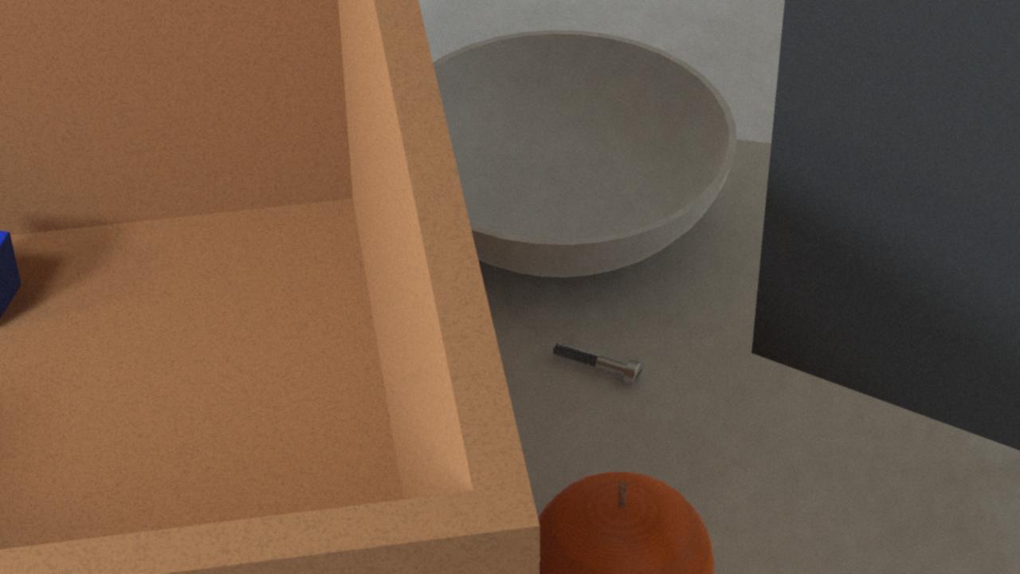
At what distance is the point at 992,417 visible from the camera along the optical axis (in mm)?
625

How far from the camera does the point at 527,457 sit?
0.773 m

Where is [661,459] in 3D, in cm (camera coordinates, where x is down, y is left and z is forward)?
(6.4, -5.6, 77.2)

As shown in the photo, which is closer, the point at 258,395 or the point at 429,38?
the point at 258,395

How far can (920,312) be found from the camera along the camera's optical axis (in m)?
0.615

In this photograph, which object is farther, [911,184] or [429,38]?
[429,38]

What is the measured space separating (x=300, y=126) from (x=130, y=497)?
0.180 meters

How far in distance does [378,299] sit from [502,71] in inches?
6.79

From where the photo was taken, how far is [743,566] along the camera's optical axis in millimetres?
733

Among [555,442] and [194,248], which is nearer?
[555,442]

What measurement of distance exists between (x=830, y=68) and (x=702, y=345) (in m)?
0.254

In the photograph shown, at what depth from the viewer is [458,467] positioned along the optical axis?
0.494 meters

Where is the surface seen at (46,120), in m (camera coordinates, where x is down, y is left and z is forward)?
(-0.066, 0.184, 0.832)

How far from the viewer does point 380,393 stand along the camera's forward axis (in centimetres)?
79.5

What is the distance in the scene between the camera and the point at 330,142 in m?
0.862

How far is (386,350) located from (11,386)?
153mm

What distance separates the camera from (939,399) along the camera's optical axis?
2.073 ft
